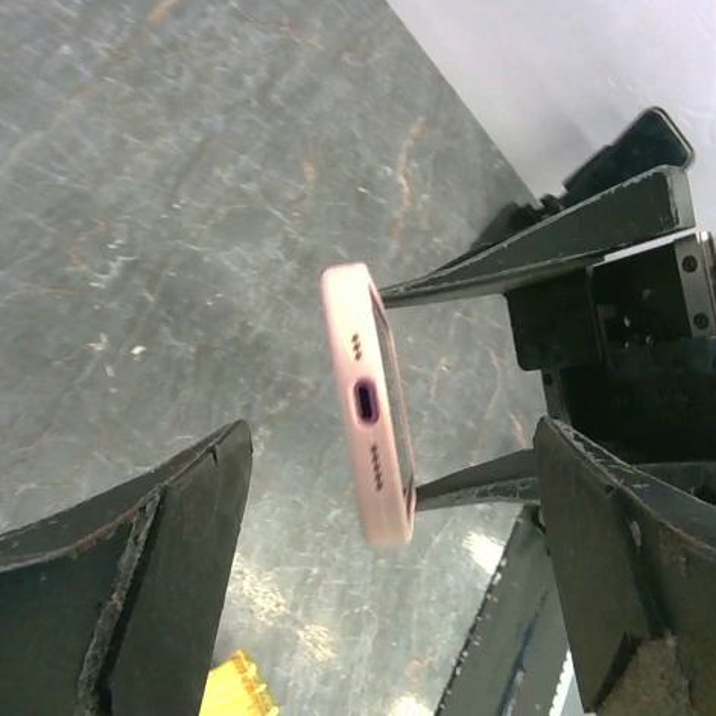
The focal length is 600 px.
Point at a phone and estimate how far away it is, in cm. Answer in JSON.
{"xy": [361, 336], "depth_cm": 14.8}
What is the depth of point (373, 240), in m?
0.557
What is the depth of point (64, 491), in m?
0.349
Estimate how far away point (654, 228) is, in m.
0.191
